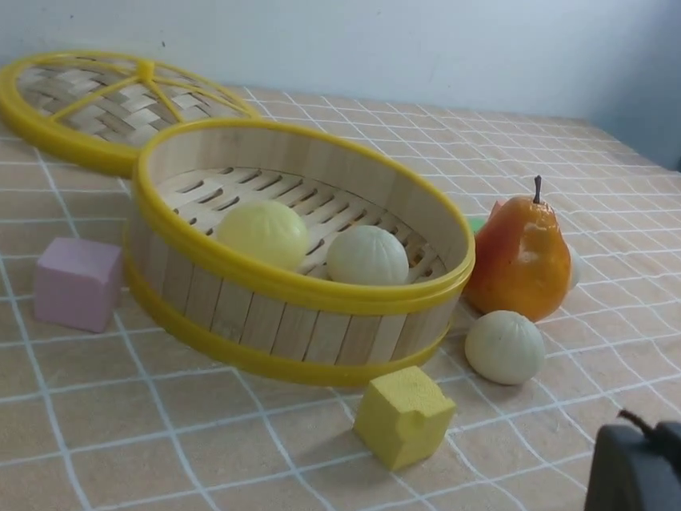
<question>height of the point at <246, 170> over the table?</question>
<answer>Its height is 27 millimetres.</answer>
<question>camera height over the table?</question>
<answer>The camera is at 252 millimetres.</answer>
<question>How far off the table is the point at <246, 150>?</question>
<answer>It's 42 millimetres up.</answer>
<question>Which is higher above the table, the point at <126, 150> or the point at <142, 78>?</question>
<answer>The point at <142, 78> is higher.</answer>
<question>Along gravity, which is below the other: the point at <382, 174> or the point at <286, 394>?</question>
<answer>The point at <286, 394> is lower.</answer>
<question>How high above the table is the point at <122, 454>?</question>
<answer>Its height is 0 millimetres.</answer>
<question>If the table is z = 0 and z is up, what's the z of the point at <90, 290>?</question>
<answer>It's 26 millimetres up.</answer>
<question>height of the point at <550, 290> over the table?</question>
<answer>It's 41 millimetres up.</answer>
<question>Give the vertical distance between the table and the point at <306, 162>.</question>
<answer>Its height is 40 millimetres.</answer>
